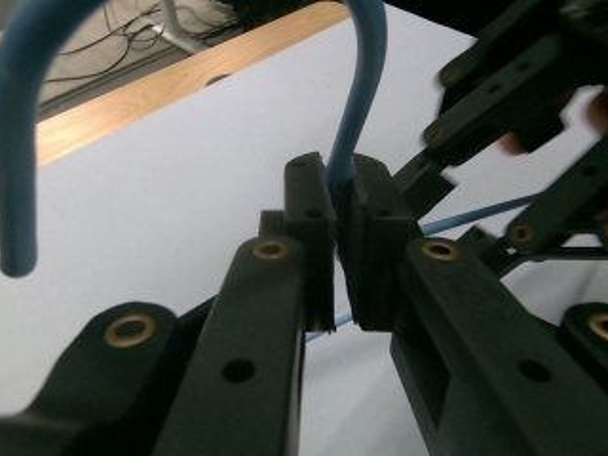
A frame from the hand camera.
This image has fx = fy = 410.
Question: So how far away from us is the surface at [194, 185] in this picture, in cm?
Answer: about 32.7 cm

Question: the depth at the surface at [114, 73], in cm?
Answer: about 162.3 cm

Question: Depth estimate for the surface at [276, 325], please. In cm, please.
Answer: about 6.1 cm

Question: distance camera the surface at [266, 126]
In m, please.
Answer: about 0.373 m

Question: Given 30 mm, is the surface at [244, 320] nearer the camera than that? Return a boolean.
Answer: false

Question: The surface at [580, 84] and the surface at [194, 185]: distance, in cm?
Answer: about 26.2 cm

